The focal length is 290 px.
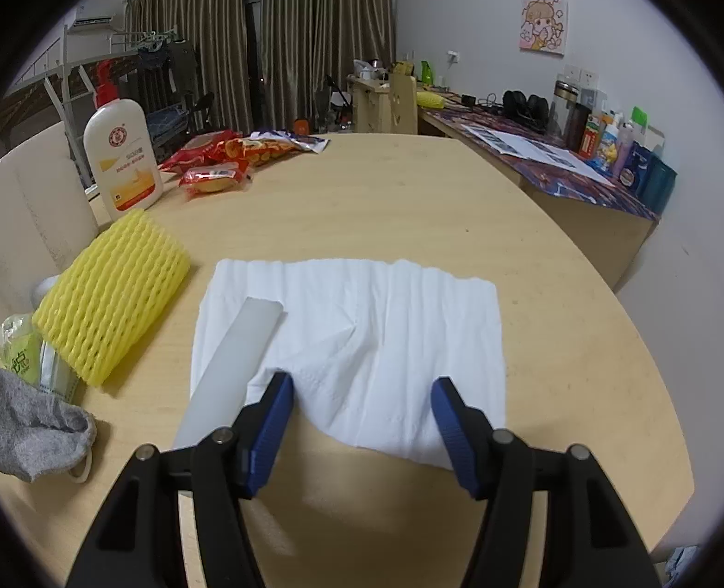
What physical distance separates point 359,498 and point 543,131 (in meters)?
1.033

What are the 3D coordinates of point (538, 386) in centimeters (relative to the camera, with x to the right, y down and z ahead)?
(9.6, 4.9, 12.6)

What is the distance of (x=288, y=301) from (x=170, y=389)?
0.084m

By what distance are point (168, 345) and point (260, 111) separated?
12.496ft

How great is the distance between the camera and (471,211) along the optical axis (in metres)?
0.246

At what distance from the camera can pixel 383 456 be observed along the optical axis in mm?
104

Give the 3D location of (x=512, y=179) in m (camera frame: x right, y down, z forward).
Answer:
(0.230, -0.179, 0.368)

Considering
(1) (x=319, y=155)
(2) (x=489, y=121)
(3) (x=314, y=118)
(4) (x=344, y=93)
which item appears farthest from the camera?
(3) (x=314, y=118)

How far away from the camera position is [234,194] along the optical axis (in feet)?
0.853

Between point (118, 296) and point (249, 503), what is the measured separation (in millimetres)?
131

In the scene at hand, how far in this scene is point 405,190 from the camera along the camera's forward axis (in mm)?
266

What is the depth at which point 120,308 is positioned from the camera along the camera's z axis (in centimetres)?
11.9

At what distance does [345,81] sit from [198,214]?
3.359 meters

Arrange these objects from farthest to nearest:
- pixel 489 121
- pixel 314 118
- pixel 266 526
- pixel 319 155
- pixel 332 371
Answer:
pixel 314 118 → pixel 489 121 → pixel 319 155 → pixel 332 371 → pixel 266 526

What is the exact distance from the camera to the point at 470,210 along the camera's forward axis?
0.247 metres

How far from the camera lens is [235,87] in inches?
96.90

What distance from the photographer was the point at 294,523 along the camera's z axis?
3.23 inches

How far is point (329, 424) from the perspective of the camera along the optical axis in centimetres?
11.2

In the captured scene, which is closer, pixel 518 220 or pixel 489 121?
pixel 518 220

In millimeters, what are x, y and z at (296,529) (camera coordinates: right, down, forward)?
(-26, 91, 80)

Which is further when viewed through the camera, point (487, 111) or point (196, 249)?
point (487, 111)

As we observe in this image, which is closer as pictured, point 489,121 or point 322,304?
point 322,304

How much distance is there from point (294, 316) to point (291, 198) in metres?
0.145
